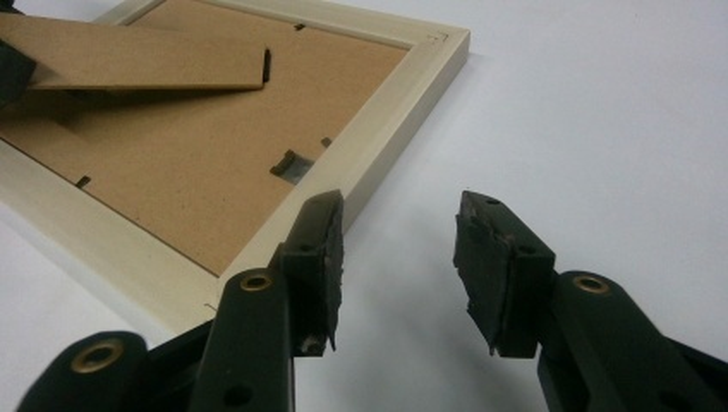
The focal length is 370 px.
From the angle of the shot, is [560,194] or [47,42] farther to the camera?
[47,42]

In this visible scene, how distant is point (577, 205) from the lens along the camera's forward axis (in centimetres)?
15.6

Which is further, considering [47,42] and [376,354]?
[47,42]

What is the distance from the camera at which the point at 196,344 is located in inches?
2.57

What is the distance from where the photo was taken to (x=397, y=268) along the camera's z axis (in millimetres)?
149

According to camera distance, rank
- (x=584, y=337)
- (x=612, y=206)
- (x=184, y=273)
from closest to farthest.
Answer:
(x=584, y=337)
(x=184, y=273)
(x=612, y=206)

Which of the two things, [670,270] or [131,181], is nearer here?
[670,270]

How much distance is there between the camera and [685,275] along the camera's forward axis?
0.133 metres

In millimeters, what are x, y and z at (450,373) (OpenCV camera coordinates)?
(29, 56, 125)

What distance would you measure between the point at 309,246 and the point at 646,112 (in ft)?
0.622

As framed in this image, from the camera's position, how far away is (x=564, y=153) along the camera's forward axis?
0.563ft

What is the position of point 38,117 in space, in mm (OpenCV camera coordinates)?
(-183, -50, 209)

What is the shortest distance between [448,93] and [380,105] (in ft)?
0.157

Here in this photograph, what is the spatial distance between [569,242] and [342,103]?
12.2 centimetres

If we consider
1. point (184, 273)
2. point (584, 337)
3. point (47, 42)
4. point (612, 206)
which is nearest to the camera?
point (584, 337)

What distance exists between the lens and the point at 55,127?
202mm

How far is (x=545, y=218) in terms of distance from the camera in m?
0.154

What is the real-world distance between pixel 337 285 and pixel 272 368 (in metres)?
0.036

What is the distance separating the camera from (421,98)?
0.182 m

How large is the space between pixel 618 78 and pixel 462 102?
0.083 meters

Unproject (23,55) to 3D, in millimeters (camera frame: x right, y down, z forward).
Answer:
(-152, -67, 167)

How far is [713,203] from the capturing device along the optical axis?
0.487 feet

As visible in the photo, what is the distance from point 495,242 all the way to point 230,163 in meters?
0.133
